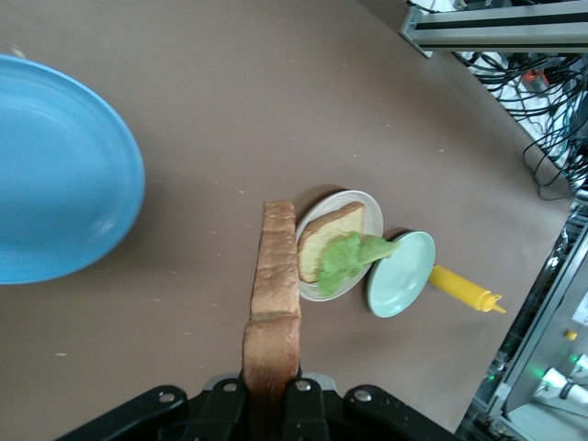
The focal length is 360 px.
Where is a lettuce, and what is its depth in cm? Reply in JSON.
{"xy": [350, 253], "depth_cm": 57.8}
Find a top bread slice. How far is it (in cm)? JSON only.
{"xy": [337, 224], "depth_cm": 56.9}
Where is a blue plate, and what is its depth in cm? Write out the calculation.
Location: (72, 175)
Opposite edges: (72, 79), (72, 271)
Span in pixels = 271 - 79 = 192 px
Actual span ~ 18.4 cm
Depth = focal length * actual span / span in pixels = 360 * 18.4 / 192 = 34.5 cm
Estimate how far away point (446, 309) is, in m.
1.00
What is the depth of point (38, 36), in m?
0.30
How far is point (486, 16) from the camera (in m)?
0.45
